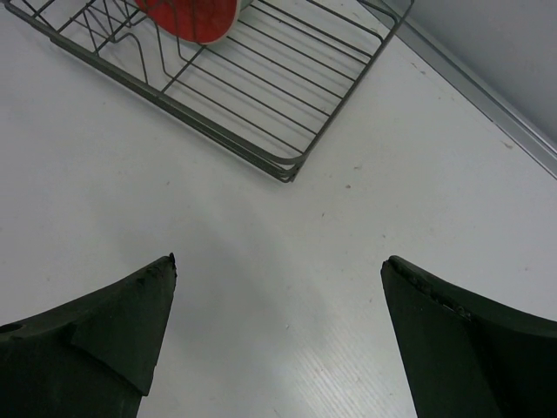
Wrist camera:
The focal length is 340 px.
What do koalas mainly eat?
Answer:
Koalas mainly eat eucalyptus leaves.
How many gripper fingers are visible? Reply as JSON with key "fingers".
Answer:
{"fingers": 2}
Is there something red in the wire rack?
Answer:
Yes, there is.
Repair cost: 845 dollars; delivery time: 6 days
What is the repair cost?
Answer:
The repair cost is 845 dollars.
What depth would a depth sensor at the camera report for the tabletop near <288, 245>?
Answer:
About 38.0 cm.
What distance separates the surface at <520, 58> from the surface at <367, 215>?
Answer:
About 27.5 cm.
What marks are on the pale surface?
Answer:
It has small dark specks scattered across it.
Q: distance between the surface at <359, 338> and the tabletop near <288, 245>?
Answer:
About 12.3 cm.
